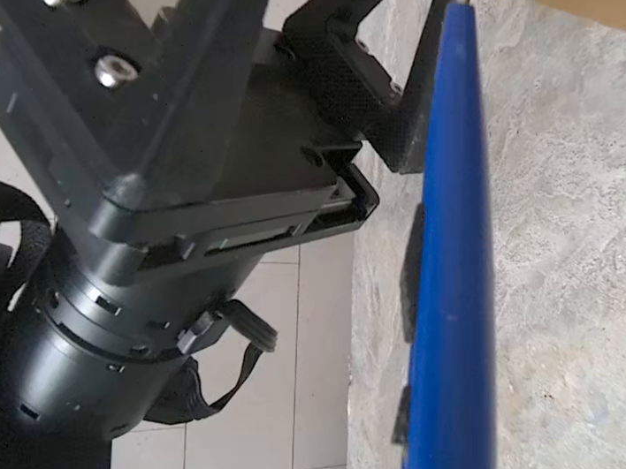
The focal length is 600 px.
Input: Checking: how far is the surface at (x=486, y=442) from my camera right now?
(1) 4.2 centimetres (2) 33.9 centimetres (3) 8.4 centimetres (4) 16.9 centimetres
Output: 3
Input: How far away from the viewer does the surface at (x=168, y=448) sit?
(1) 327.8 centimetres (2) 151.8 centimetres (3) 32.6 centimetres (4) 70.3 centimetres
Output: 4
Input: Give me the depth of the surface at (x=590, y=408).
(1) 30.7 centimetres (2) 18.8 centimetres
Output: 1
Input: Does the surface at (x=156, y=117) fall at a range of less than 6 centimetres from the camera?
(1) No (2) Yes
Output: 1
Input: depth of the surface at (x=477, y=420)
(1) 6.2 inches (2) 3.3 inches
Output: 2
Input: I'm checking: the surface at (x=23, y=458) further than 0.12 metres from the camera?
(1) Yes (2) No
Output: 1
